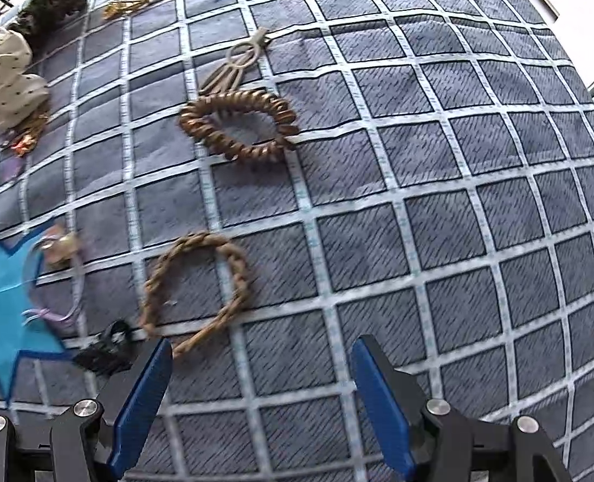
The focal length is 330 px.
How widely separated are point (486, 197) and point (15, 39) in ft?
1.068

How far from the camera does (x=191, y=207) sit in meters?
0.158

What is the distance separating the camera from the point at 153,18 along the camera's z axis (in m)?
0.190

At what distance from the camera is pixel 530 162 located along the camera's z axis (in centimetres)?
15.4

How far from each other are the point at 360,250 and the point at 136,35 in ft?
0.698

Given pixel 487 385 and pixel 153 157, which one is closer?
pixel 487 385

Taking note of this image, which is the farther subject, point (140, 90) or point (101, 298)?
point (140, 90)

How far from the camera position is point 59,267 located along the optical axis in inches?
6.17

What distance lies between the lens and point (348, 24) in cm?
17.6

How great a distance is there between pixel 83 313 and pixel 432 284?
180 mm

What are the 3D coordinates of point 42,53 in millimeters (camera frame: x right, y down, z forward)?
(-219, -174, 197)

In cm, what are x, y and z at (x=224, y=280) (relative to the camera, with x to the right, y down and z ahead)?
(-3.4, 1.8, 15.2)

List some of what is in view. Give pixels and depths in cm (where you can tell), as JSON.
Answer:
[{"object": "bronze coil tie", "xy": [239, 126]}, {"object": "black bow", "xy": [107, 347], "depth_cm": 12.9}, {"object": "braided brown hair tie", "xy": [197, 287]}, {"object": "metal clip", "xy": [243, 54], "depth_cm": 17.3}]

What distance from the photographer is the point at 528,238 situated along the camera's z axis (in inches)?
5.77

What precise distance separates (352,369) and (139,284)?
0.362 ft

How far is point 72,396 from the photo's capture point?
0.142 meters

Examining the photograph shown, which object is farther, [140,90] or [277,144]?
[140,90]

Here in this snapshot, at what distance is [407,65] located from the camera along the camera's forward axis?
6.62 inches
